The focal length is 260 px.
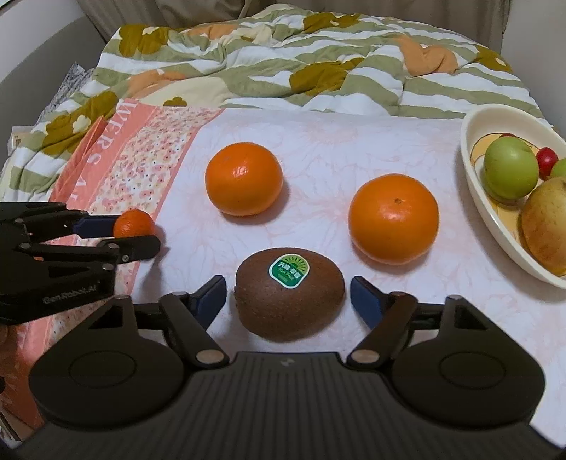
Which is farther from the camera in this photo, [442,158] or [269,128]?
[269,128]

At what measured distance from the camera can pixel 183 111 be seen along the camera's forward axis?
33.0cm

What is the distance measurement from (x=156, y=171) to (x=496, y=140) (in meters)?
0.319

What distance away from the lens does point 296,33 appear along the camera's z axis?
2.600ft

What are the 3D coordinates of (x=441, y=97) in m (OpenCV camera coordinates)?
(0.393, -0.303, 0.536)

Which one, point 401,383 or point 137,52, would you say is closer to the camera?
point 401,383

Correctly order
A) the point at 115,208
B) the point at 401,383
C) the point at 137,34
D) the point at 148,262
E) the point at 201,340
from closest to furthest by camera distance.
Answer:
the point at 401,383, the point at 201,340, the point at 148,262, the point at 115,208, the point at 137,34

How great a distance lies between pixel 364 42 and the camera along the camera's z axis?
2.212 ft

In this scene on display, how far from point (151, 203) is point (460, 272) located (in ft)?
0.881

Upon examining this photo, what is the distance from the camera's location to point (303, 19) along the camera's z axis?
0.802m

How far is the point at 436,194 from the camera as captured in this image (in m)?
0.191

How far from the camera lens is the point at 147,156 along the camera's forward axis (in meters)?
0.265

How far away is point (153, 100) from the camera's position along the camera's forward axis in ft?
1.971

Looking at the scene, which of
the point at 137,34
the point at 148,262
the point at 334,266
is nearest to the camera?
the point at 334,266

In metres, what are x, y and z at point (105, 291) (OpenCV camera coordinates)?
(-0.096, 0.039, 0.113)

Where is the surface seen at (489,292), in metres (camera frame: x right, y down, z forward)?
(0.147, 0.054, 0.144)

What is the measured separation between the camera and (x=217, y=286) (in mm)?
131

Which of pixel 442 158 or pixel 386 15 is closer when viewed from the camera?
pixel 442 158

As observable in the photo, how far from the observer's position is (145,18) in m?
0.943

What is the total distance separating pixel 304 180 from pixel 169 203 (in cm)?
12.3

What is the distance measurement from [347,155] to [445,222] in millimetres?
101

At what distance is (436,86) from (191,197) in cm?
67.5

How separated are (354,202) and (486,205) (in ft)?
0.315
